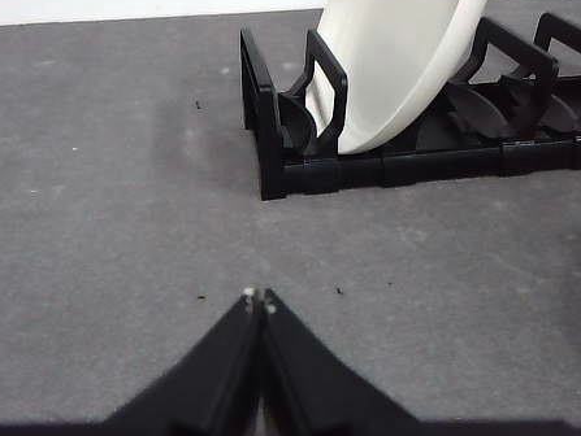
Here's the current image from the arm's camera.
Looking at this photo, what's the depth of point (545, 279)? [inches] 12.7
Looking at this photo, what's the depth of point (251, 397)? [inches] 4.5
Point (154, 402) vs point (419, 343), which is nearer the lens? point (154, 402)
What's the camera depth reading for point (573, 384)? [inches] 10.5
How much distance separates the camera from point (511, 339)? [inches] 11.3
